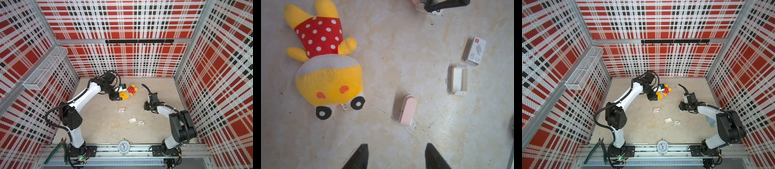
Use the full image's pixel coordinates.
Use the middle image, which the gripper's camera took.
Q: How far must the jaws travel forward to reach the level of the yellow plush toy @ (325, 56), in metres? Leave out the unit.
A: 0.151
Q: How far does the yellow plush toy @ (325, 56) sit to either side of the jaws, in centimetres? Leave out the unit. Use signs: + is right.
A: -12.8
